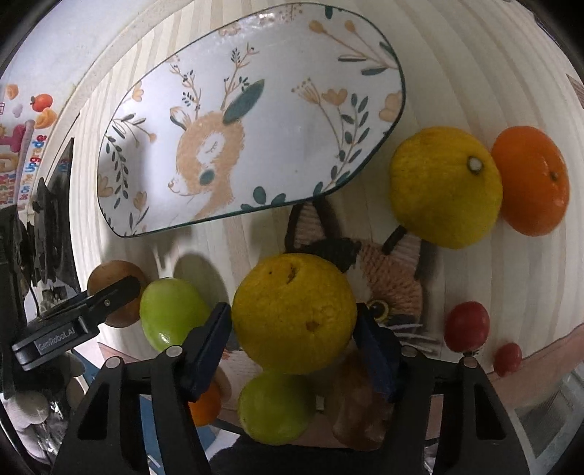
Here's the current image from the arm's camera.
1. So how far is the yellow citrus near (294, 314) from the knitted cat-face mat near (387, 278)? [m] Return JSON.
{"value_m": 0.067}
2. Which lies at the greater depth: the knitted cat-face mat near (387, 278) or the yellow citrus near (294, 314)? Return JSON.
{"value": "knitted cat-face mat"}
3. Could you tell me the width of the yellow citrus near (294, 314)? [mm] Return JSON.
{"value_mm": 59}
